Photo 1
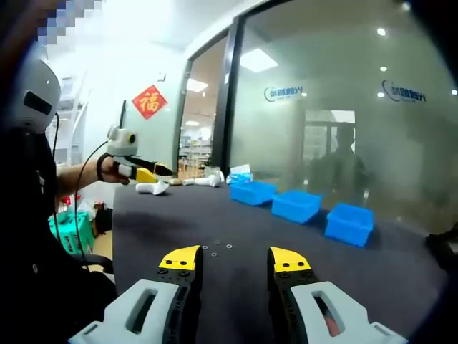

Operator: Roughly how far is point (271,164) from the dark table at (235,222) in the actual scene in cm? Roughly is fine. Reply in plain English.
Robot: The Euclidean distance from point (271,164) to the dark table at (235,222) measures 49 centimetres.
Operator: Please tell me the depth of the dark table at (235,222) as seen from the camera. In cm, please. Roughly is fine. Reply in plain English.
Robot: Relative to the camera, the dark table at (235,222) sits at a depth of 37 centimetres.
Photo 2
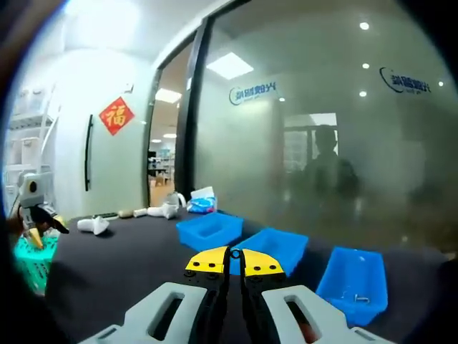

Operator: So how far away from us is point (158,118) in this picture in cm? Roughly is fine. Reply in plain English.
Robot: Along the camera's viewing axis, point (158,118) is 148 centimetres out.
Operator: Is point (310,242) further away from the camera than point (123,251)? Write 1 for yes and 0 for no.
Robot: 1
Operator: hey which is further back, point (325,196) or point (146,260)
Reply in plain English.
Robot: Of point (325,196) and point (146,260), the one with the larger depth is point (325,196).
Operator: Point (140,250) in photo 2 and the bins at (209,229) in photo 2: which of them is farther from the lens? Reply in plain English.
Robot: Between the bins at (209,229) in photo 2 and point (140,250) in photo 2, the one that lies farther from the camera is the bins at (209,229) in photo 2.
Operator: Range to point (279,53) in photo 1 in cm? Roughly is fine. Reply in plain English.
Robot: Looking through the camera, point (279,53) in photo 1 is about 66 centimetres away.
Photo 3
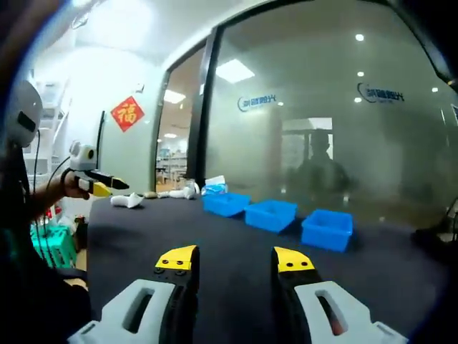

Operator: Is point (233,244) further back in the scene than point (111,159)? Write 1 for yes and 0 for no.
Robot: 0
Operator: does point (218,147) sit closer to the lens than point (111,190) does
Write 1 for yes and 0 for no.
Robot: 1
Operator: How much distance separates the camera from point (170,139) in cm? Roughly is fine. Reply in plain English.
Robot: Point (170,139) has a depth from the camera of 164 centimetres.
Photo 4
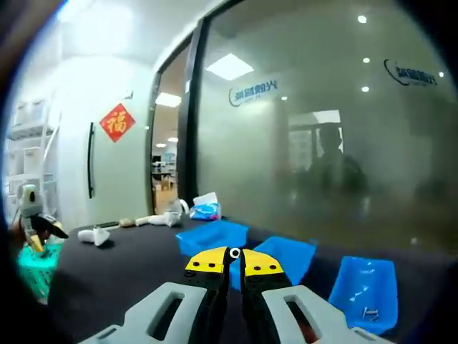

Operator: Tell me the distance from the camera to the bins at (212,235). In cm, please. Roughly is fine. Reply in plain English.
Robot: The estimated depth of the bins at (212,235) from the camera is 44 centimetres.
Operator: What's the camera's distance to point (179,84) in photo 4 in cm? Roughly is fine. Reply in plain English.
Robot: From the lens, point (179,84) in photo 4 is about 121 centimetres away.
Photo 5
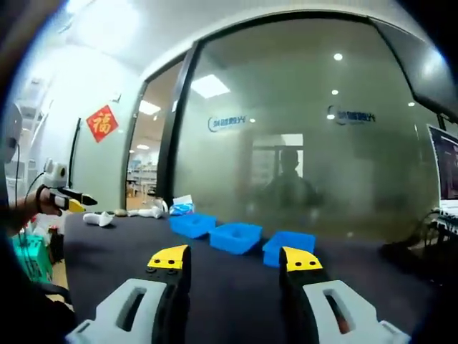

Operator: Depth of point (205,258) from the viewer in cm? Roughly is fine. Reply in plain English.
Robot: In this image, the depth of point (205,258) is roughly 35 centimetres.
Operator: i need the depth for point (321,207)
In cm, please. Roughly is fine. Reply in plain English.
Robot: Measured from the camera, point (321,207) is 54 centimetres away.
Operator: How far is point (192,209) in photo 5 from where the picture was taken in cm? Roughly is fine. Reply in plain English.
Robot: Relative to the camera, point (192,209) in photo 5 sits at a depth of 75 centimetres.
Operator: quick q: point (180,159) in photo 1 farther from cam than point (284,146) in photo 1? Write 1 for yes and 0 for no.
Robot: 1
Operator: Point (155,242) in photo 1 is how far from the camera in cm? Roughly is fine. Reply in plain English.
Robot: The estimated depth of point (155,242) in photo 1 from the camera is 23 centimetres.
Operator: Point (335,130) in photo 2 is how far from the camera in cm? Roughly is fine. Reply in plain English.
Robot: The picture puts point (335,130) in photo 2 at a depth of 37 centimetres.
